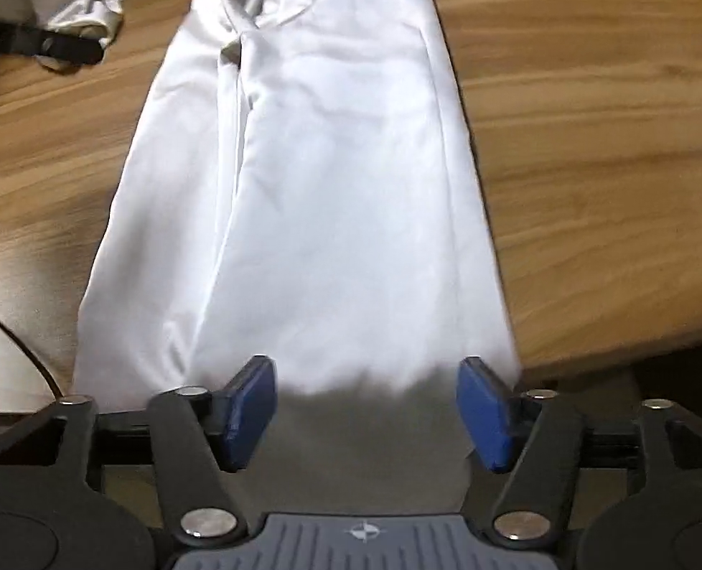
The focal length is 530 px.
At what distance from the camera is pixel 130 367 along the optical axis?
0.260 m

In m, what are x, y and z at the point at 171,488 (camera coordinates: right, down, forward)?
(-0.022, 0.026, 0.061)

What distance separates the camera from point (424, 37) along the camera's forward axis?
0.359 meters

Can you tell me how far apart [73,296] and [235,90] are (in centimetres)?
18.7

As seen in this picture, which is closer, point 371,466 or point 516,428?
point 516,428

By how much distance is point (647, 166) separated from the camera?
0.278 metres

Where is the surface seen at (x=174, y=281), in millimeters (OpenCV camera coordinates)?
(-97, -1, 286)

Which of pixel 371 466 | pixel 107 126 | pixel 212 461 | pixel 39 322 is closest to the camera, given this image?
pixel 212 461

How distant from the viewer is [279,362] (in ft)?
0.803

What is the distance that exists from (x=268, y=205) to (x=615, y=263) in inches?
7.56

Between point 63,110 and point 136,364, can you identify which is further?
point 63,110

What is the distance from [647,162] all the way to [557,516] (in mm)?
290

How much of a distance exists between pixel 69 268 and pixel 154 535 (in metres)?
0.309

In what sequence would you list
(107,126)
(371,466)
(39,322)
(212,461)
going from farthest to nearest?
(107,126), (39,322), (371,466), (212,461)

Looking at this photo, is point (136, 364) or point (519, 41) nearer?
point (136, 364)

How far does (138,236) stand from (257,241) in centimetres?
8.1

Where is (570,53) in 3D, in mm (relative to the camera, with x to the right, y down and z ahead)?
(161, -167, 341)

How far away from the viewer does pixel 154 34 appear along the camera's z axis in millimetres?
457

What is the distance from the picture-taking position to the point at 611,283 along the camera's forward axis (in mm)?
243

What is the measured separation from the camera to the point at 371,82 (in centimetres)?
34.8

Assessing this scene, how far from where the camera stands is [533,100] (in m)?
0.320

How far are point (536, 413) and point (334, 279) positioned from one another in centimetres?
18.6

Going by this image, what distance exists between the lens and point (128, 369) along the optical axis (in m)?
0.260
